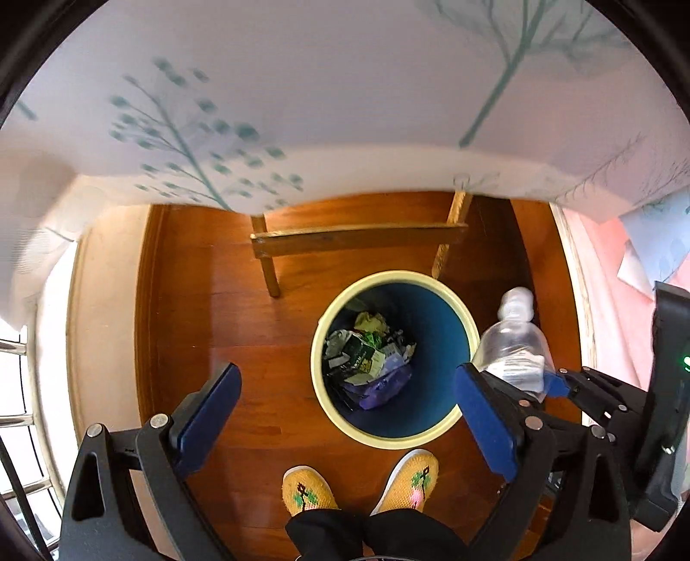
Which sits closer to the camera, the table at (357, 240) or pixel (205, 425), in this frame? Pixel (205, 425) is nearer the lens.
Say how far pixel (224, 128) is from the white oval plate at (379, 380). I don't see any white oval plate in this image.
Find the wooden floor. Give the pixel, then the depth in inches. (207, 302), 22.0 inches
For this image, determine the depth of pixel (391, 195). Somewhere near 26.0 inches.
